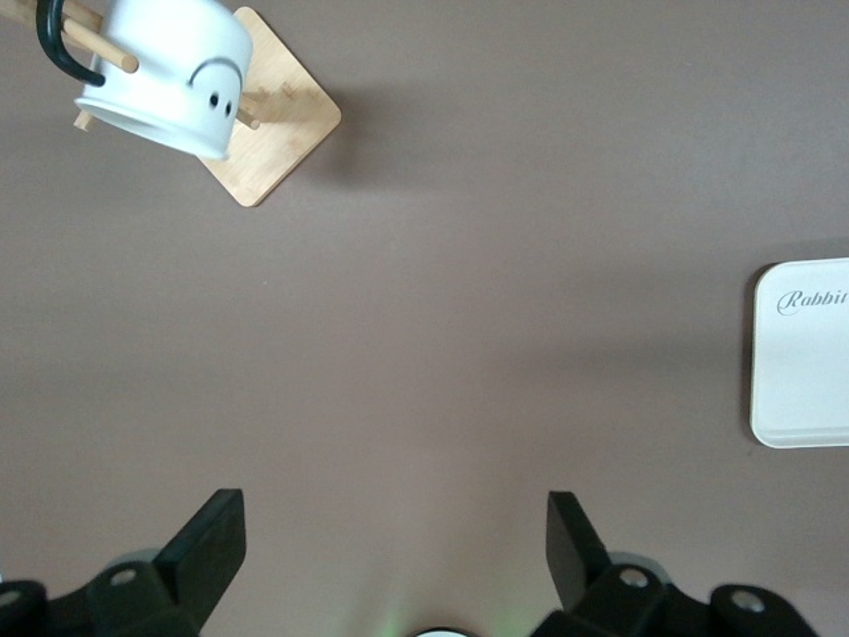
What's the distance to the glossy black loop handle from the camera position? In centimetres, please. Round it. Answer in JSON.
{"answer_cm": 29}
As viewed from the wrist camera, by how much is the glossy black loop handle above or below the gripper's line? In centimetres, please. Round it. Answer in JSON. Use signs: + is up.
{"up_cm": 21}
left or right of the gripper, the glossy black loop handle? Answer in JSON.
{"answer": "left"}
